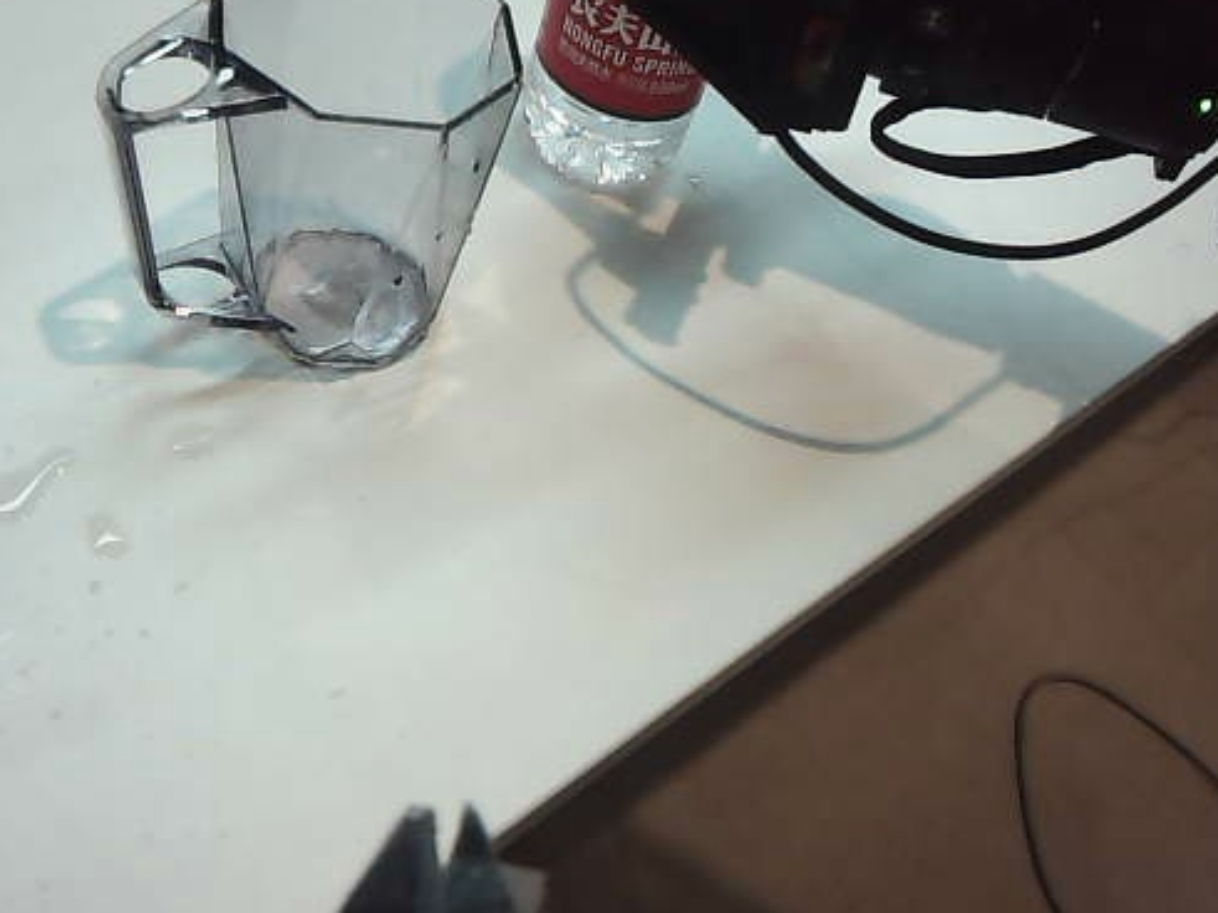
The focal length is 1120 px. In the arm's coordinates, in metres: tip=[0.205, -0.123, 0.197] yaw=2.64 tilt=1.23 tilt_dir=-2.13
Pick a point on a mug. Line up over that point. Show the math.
Mug: pixel (348, 127)
Where the gripper would land: below the picture
Offset right in the picture ≈ -0.030 m
Offset up in the picture ≈ 0.199 m
Picture right, in the arm's axes = (cos(yaw), sin(yaw)) = (cos(2.64), sin(2.64)) = (-0.877, 0.481)
Picture up, in the arm's axes = (-sin(yaw), cos(yaw)) = (-0.481, -0.877)
Move = offset right × picture right + offset up × picture up = -0.030 × (-0.877, 0.481) + 0.199 × (-0.481, -0.877) = (-0.069, -0.189) m
Goal = tip + move = (0.205, -0.123) + (-0.069, -0.189) = (0.136, -0.312) m
Distance to move = √((-0.069)² + (-0.189)²) = 0.201 m
Lined up to begin with (within 0.02 m)? 0.201 ≥ 0.02, so no
